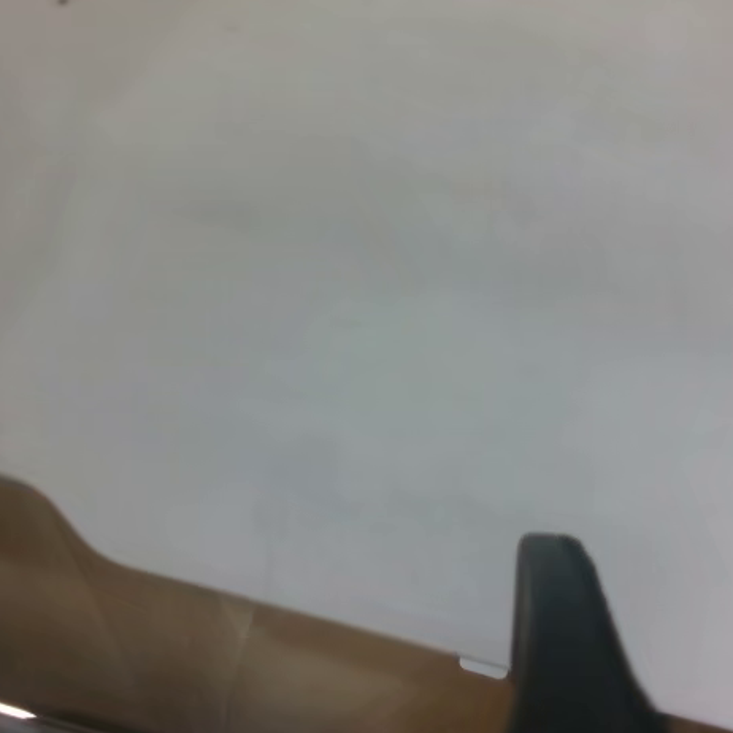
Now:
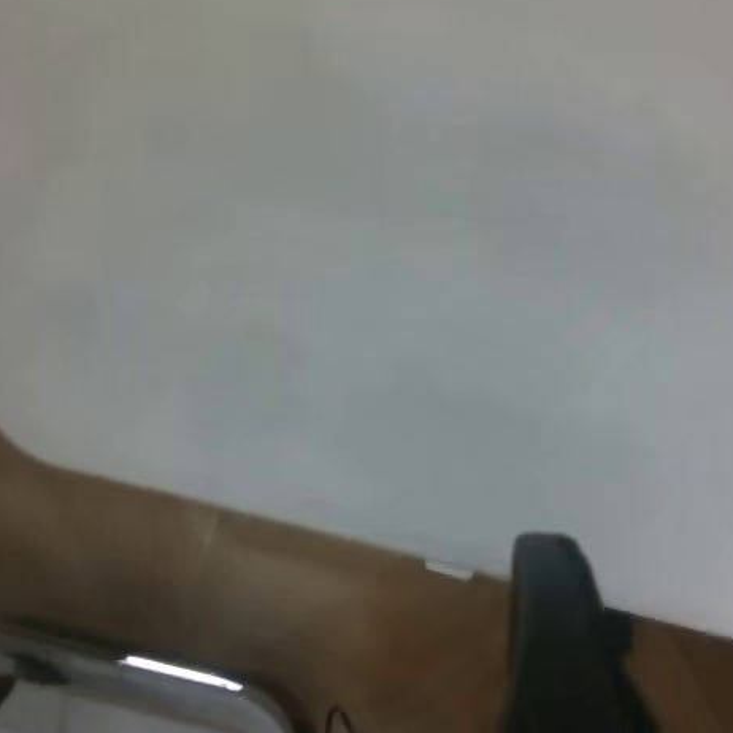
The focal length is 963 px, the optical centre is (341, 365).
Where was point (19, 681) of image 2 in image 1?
out of view
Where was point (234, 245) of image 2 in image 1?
[285, 363]
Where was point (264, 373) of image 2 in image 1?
[312, 480]
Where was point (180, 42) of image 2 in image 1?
[239, 185]
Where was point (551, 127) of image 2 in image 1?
[570, 258]
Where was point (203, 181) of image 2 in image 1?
[259, 307]
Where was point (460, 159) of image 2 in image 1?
[489, 286]
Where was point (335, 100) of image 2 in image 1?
[376, 235]
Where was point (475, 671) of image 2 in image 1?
out of view
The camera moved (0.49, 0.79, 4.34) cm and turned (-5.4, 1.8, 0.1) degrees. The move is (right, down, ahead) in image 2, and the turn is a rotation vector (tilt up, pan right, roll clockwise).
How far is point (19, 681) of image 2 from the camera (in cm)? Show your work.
Same point in image 1: out of view, so can't triangulate
Depth by eye ≈ 107.5 cm
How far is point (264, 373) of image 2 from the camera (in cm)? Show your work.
Same point in image 1: (312, 480)
Lens distortion: small
Corrected for the turn = (312, 480) rotated by (5.4, -1.8, -0.1) degrees = (282, 389)
Disparity in x = 282 − 264 = 18 px
Pixels from centre = 282 − 341 = -59 px
Depth = (focal length × move right − pixels from centre × move ahead) / disparity = (963 × 0.49 − (-59) × 4.34) / 18 = (471.87 − (-256.06)) / 18 = 727.93 / 18 = 40.4 cm
